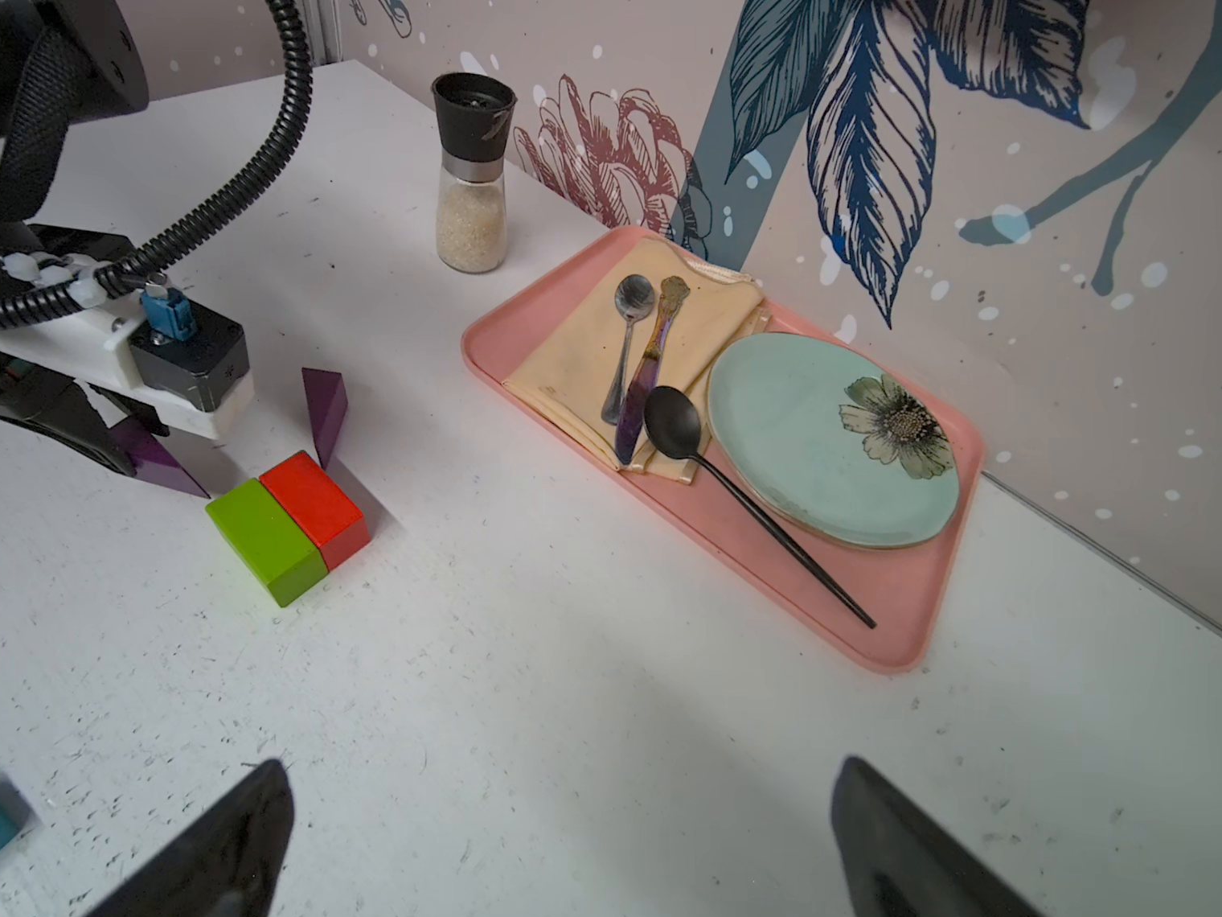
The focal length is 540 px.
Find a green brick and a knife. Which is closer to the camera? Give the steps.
Green brick: at (275, 548), depth ≈ 28.8 cm
Knife: at (672, 289), depth ≈ 50.6 cm
Compare the depths: 28.8 < 50.6
Closer: green brick
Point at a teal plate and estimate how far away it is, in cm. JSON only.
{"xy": [833, 440], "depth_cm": 43.0}
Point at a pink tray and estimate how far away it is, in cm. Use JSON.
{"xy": [897, 581], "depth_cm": 37.2}
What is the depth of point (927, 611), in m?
0.36
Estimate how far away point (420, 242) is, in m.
0.51
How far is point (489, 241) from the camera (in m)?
0.47
